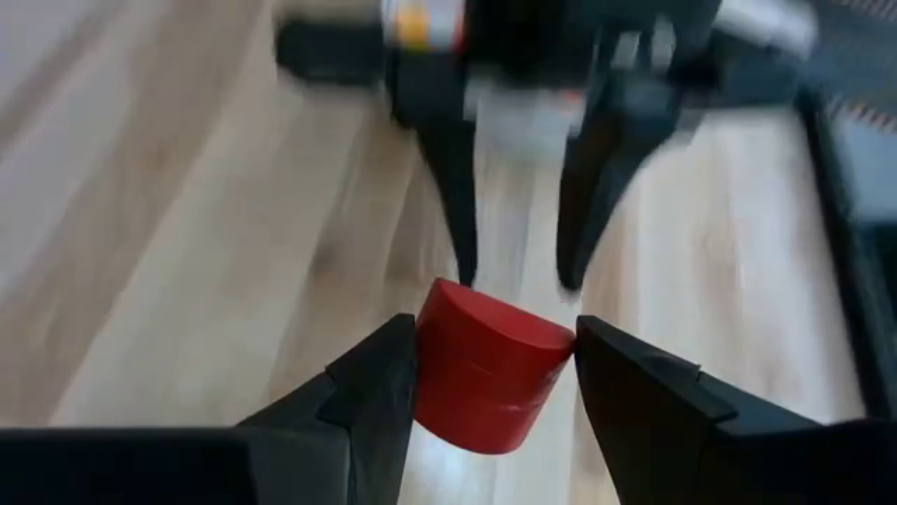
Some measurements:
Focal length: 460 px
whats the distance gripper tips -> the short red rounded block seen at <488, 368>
About 0.014 meters
